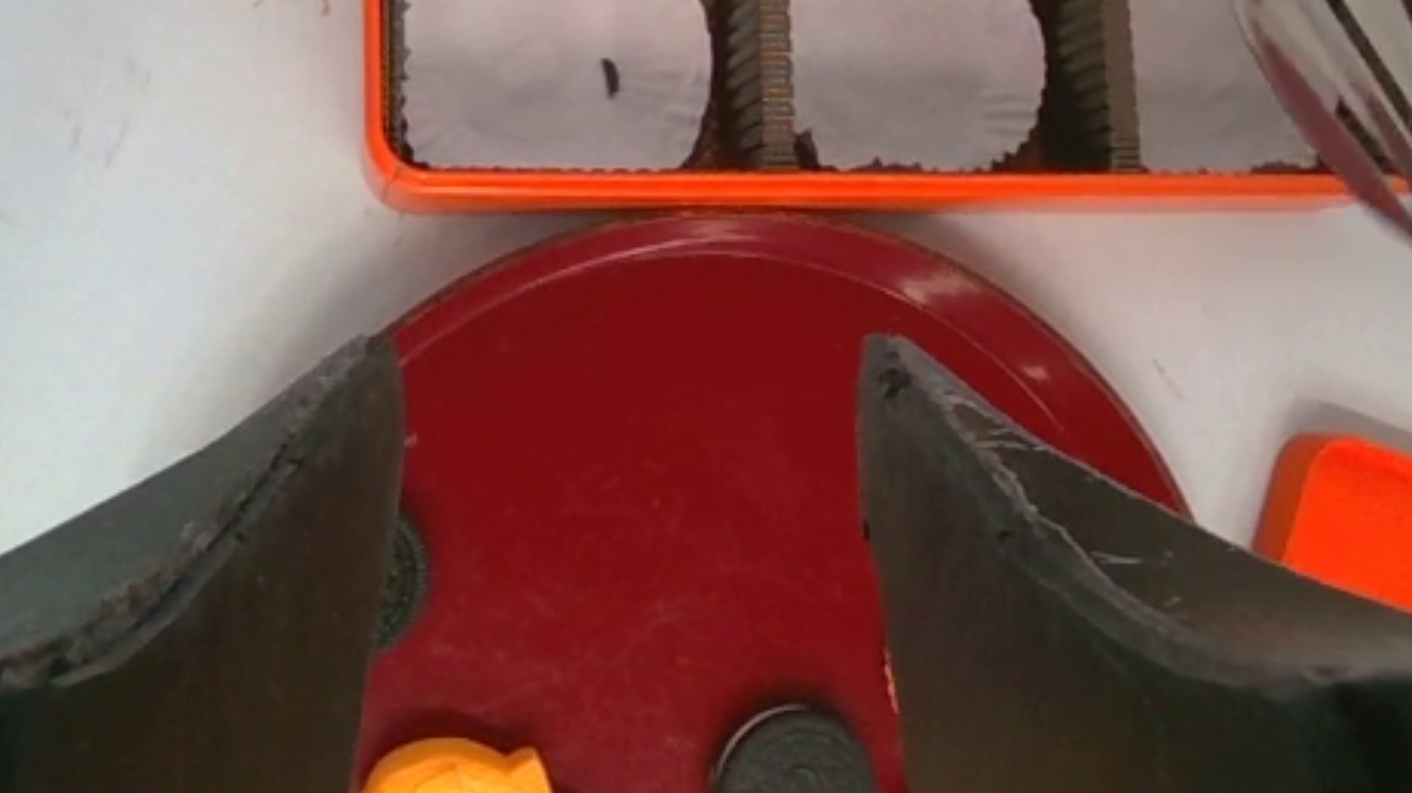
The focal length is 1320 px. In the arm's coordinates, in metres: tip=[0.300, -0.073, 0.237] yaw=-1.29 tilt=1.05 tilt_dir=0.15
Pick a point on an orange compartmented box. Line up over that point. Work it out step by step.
Orange compartmented box: pixel (898, 197)
Where the gripper would land: (457, 392)
Gap right in the picture ≈ 0.112 m
Gap up in the picture ≈ 0.051 m
Picture right, in the arm's axes = (cos(yaw), sin(yaw)) = (cos(-1.29), sin(-1.29)) = (0.277, -0.961)
Picture up, in the arm's axes = (-sin(yaw), cos(yaw)) = (0.961, 0.277)
Move = gap right · picture right + gap up · picture up = 0.112 · (0.277, -0.961) + 0.051 · (0.961, 0.277) = (0.080, -0.094) m
Goal = tip + move = (0.300, -0.073) + (0.080, -0.094) = (0.380, -0.167) m
Distance to move = √(0.080² + (-0.094)²) = 0.123 m
Lined up before the move (within 0.02 m)? 0.123 ≥ 0.02, so no
